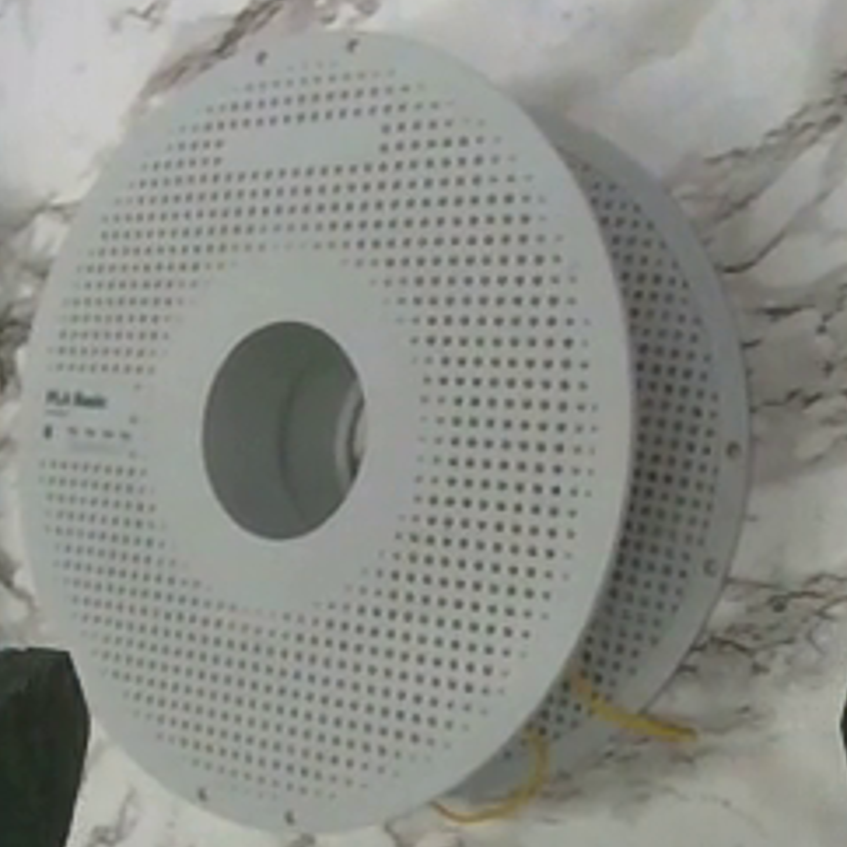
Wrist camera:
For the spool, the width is 0.206 metres.
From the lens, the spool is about 0.327 metres away.
